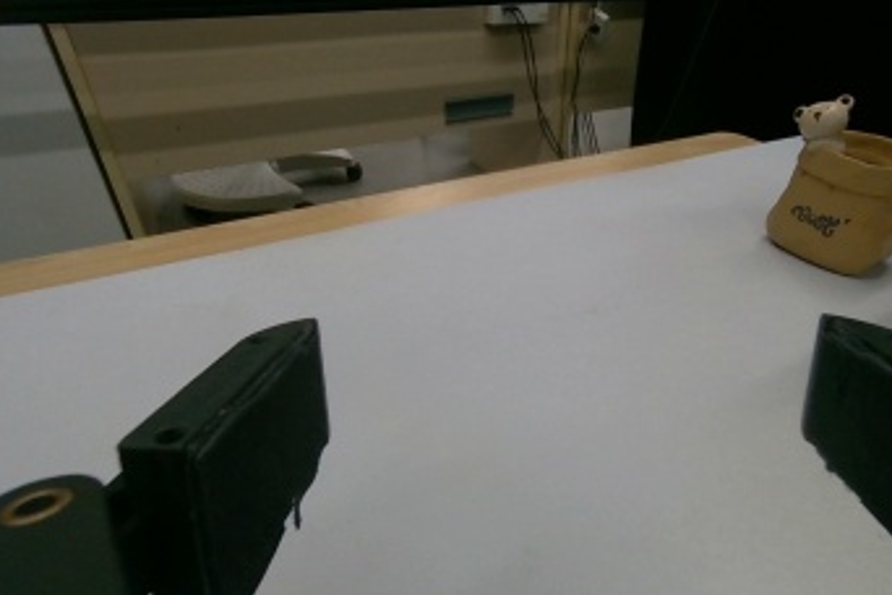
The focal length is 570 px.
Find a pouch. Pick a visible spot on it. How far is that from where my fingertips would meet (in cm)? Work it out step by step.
Where the fingertips would meet: at (552, 348), depth ≈ 11.4 cm
Pouch: at (851, 199), depth ≈ 35.5 cm
Ahead = object depth − fingertip depth = 35.5 − 11.4 = 24.1 cm
Right of the fingertips ≈ 21.0 cm
Down from the fingertips ≈ -7.8 cm
Distance = √(ahead² + right² + down²) = √(24.1² + 21.0² + (-7.8)²) = 32.9 cm
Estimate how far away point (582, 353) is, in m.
0.305
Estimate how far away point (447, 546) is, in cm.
20.9
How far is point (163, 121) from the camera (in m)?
1.196
